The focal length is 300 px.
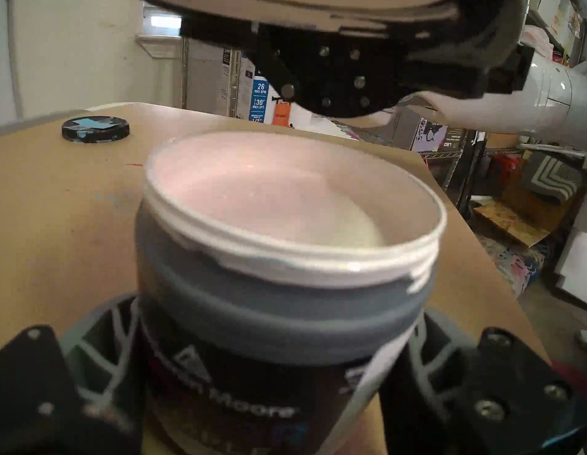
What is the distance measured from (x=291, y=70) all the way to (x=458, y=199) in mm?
1790

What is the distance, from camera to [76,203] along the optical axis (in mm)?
174

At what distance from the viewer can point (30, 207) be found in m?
0.16

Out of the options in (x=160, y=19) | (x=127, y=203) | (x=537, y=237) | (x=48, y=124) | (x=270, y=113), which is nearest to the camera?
(x=127, y=203)

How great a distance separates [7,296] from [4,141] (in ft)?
0.77

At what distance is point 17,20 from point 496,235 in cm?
229.0

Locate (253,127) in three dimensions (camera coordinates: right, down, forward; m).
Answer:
(-0.056, -0.146, 0.423)

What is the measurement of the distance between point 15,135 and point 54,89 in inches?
30.61

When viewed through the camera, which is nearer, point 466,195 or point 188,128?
point 188,128

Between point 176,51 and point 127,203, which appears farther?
point 176,51

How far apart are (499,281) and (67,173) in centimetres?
32.0

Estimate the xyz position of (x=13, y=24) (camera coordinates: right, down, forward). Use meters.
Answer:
(-0.820, -0.591, 0.612)

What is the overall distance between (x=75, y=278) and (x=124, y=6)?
1043 mm

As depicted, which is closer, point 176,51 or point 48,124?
point 48,124

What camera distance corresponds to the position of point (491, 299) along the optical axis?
0.556 ft

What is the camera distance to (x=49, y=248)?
0.445 ft

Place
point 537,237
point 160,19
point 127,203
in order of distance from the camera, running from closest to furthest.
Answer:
point 127,203 < point 160,19 < point 537,237

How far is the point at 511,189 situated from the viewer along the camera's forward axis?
1709mm

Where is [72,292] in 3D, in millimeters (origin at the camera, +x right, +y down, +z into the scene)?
(-96, 30, 117)

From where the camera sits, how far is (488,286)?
180 mm

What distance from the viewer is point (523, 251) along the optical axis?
150.7 centimetres

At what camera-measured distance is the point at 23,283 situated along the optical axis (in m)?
0.11

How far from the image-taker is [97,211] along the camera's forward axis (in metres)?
0.17
